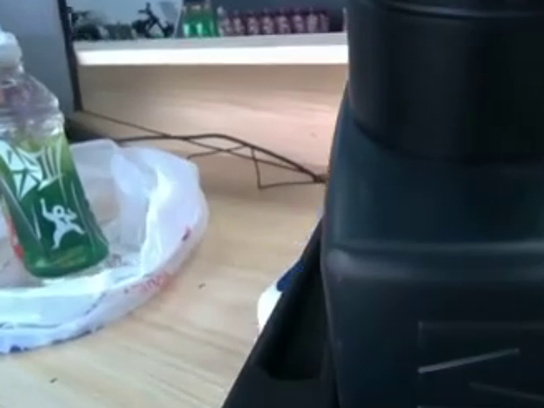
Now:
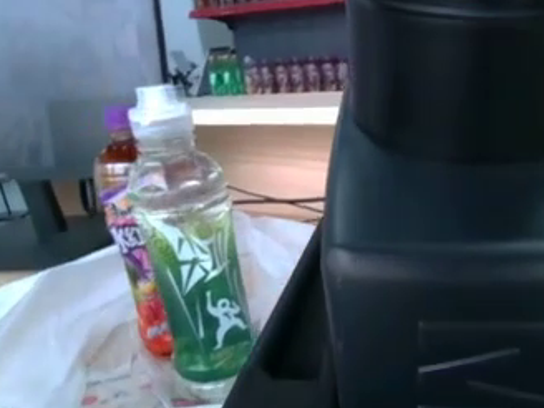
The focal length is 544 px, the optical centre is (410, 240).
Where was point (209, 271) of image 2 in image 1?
[41, 180]
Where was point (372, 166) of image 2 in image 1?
on the gripper
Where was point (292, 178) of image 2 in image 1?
[196, 118]
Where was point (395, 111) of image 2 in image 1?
on the gripper
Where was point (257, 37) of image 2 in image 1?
out of view
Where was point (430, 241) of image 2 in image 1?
on the gripper
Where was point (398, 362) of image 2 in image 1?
on the gripper
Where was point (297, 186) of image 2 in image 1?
[201, 126]
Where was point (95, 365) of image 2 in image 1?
out of view
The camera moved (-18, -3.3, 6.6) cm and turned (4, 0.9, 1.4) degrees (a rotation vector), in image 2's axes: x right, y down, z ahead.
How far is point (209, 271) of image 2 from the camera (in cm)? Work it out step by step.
Match in image 1: (41, 180)
Lens distortion: small
Corrected for the turn = (41, 180) rotated by (-4, -0.9, -1.4) degrees = (29, 227)
Parallax in x = 29 - 209 = -180 px
Pixels from centre = 29 - 410 = -381 px
Depth = (focal length * move right - pixels from centre * move ahead) / parallax = (544 * (-18) - (-381) * 6.6) / (-180) = (-9792 - (-2514.6)) / (-180) = -7277.4 / (-180) = 40.4 cm
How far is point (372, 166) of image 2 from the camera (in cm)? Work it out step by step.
Match in image 1: it moves with the camera, so can't triangulate
Depth by eye ≈ 6.6 cm
